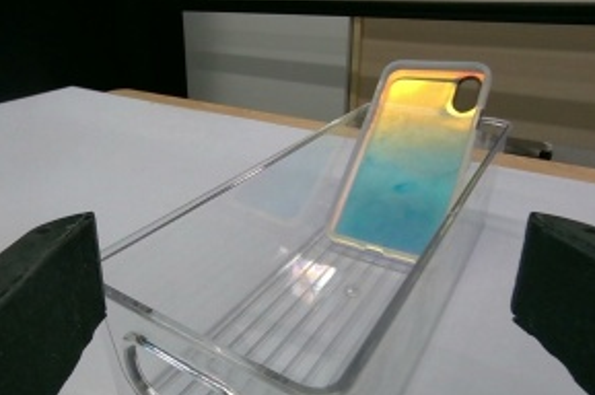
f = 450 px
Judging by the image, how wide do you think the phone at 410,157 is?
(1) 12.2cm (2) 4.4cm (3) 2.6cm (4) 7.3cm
(4) 7.3cm

